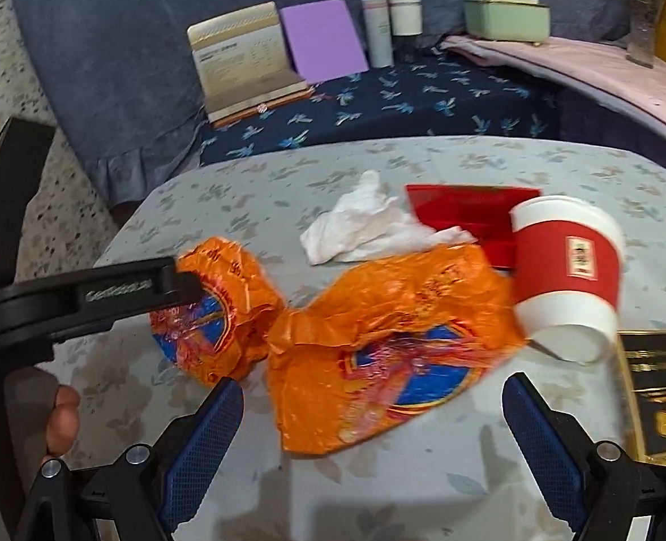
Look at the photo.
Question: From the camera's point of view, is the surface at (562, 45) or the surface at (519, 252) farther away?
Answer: the surface at (562, 45)

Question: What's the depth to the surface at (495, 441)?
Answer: approximately 13.6 cm

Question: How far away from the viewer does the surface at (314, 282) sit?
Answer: approximately 23.7 cm

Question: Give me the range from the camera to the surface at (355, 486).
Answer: approximately 13.8 cm

